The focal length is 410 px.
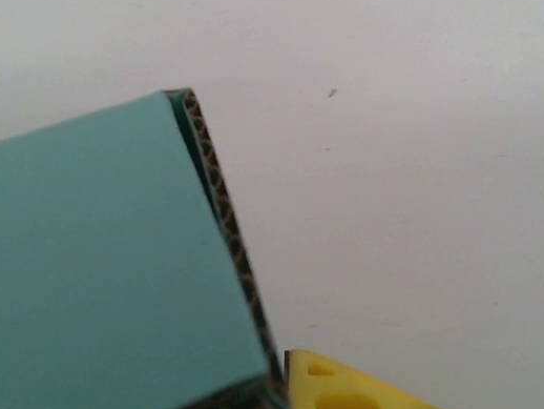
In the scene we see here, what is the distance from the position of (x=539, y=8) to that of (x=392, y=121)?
8.9cm

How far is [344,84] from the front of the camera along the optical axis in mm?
161

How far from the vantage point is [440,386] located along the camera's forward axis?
0.407ft

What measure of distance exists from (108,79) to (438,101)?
0.420 feet

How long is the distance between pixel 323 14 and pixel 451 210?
96 millimetres

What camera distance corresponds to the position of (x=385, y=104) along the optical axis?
0.518ft

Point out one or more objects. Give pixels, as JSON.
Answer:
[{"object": "upright teal wall", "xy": [80, 272]}]

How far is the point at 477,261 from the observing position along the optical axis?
0.452 ft

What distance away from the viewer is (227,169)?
0.486ft

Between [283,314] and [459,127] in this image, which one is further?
[459,127]

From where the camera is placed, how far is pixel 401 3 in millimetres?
175

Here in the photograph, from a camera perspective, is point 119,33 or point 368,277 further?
point 119,33

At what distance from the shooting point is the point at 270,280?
0.443 feet

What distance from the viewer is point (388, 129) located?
0.154 metres

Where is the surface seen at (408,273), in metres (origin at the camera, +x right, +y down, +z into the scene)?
(0.046, 0.023, 0.136)

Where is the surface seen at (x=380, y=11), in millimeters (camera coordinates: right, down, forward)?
(46, -81, 173)

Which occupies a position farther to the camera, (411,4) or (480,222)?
(411,4)

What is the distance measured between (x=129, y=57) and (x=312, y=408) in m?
0.148
